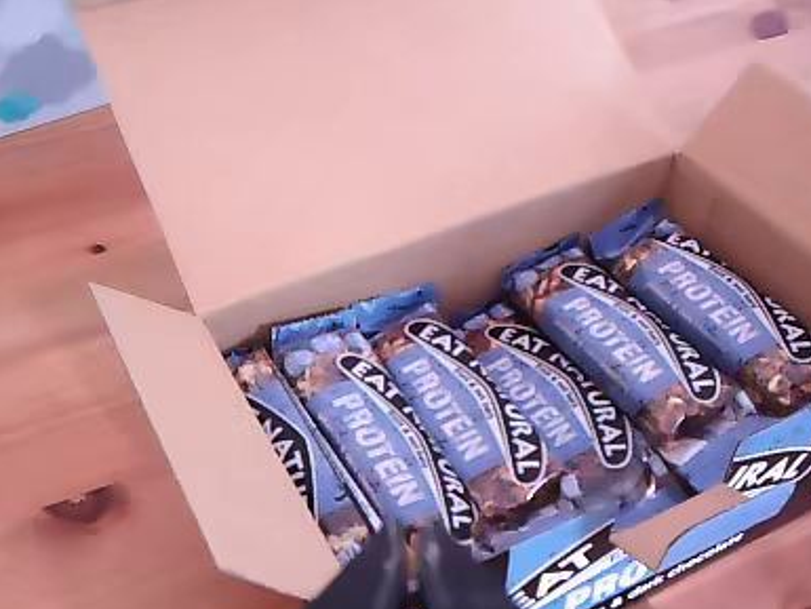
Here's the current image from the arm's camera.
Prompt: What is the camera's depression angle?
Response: approximately 44 degrees

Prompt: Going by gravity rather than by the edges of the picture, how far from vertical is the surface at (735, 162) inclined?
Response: approximately 38 degrees

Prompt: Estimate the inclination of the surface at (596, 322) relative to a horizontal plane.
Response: approximately 6 degrees

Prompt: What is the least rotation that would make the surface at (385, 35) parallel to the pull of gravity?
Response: approximately 58 degrees

